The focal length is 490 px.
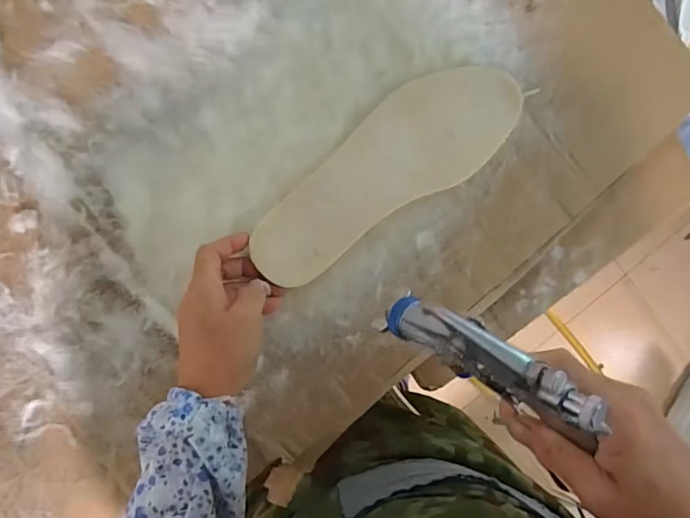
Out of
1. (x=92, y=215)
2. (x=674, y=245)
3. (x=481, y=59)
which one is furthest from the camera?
(x=674, y=245)

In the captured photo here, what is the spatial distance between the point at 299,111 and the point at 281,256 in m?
0.127

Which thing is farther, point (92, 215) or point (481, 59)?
point (481, 59)

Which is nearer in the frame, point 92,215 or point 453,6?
point 92,215

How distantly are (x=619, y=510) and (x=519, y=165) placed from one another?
0.969ft

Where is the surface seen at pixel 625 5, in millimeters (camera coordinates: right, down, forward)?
(267, -240, 456)

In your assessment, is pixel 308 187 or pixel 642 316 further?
pixel 642 316

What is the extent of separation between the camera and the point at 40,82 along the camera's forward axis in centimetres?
38.7

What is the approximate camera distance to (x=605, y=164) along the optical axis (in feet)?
1.508

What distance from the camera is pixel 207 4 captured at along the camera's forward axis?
414 millimetres

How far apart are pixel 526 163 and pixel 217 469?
35.5cm

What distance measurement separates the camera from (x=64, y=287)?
0.432 m

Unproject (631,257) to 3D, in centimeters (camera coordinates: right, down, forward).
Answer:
(75.7, -0.3, 126.5)

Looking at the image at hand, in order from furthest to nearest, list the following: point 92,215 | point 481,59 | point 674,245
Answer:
point 674,245
point 481,59
point 92,215

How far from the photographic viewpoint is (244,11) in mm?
419

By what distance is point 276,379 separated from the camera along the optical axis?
41.3 cm

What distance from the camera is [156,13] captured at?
15.89 inches

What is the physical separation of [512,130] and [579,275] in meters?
0.154

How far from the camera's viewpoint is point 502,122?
1.430ft

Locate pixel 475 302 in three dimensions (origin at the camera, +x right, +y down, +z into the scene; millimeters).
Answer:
(117, 39, 436)

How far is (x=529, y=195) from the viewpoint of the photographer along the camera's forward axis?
44.5cm

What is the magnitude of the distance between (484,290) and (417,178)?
118 mm

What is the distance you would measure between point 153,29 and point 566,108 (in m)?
0.370
